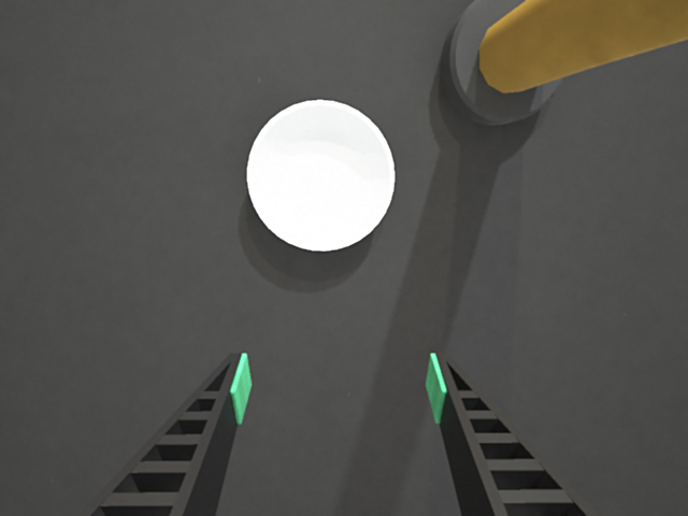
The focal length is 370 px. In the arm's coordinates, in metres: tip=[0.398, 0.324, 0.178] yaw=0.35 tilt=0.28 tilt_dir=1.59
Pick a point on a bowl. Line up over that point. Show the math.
Bowl: pixel (320, 175)
Spot straight below the gripper: (317, 252)
Error right in the image ≈ 0.002 m
Error up in the image ≈ 0.062 m
Image right, in the arm's axes = (cos(yaw), sin(yaw)) = (cos(0.35), sin(0.35)) = (0.939, 0.343)
Image up, in the arm's axes = (-sin(yaw), cos(yaw)) = (-0.343, 0.939)
Move = error right × image right + error up × image up = 0.002 × (0.939, 0.343) + 0.062 × (-0.343, 0.939) = (-0.019, 0.059) m
Goal = tip + move = (0.398, 0.324) + (-0.019, 0.059) = (0.379, 0.383) m
Length of the move = √((-0.019)² + 0.059²) = 0.062 m
Lined up to begin with (within 0.02 m)? 0.062 ≥ 0.02, so no
